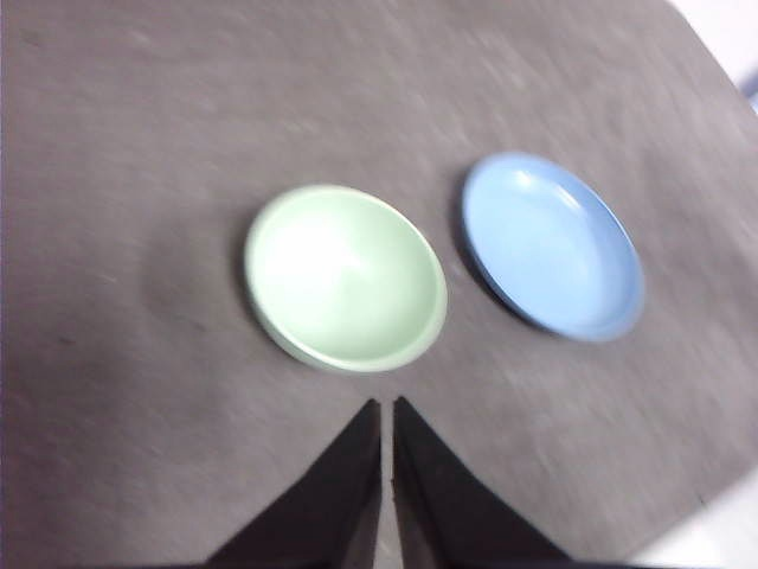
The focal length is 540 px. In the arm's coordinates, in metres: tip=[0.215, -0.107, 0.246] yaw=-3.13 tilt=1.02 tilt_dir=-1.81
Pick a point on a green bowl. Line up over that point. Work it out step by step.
Green bowl: pixel (345, 276)
Where the gripper would land: (236, 561)
Gap right in the picture ≈ 0.046 m
Gap up in the picture ≈ 0.188 m
Picture right, in the arm's axes = (cos(yaw), sin(yaw)) = (cos(-3.13), sin(-3.13)) = (-1.000, -0.012)
Picture up, in the arm's axes = (-sin(yaw), cos(yaw)) = (0.012, -1.000)
Move = gap right × picture right + gap up × picture up = 0.046 × (-1.000, -0.012) + 0.188 × (0.012, -1.000) = (-0.044, -0.189) m
Goal = tip + move = (0.215, -0.107) + (-0.044, -0.189) = (0.171, -0.296) m
Distance to move = √((-0.044)² + (-0.189)²) = 0.194 m
Lined up to begin with (within 0.02 m)? 0.194 ≥ 0.02, so no
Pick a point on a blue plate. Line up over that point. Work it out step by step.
Blue plate: pixel (553, 245)
Where the gripper would land: (236, 561)
Gap right in the picture ≈ 0.261 m
Gap up in the picture ≈ 0.291 m
Picture right, in the arm's axes = (cos(yaw), sin(yaw)) = (cos(-3.13), sin(-3.13)) = (-1.000, -0.012)
Picture up, in the arm's axes = (-sin(yaw), cos(yaw)) = (0.012, -1.000)
Move = gap right × picture right + gap up × picture up = 0.261 × (-1.000, -0.012) + 0.291 × (0.012, -1.000) = (-0.258, -0.294) m
Goal = tip + move = (0.215, -0.107) + (-0.258, -0.294) = (-0.043, -0.401) m
Distance to move = √((-0.258)² + (-0.294)²) = 0.391 m
Lined up to begin with (within 0.02 m)? 0.391 ≥ 0.02, so no
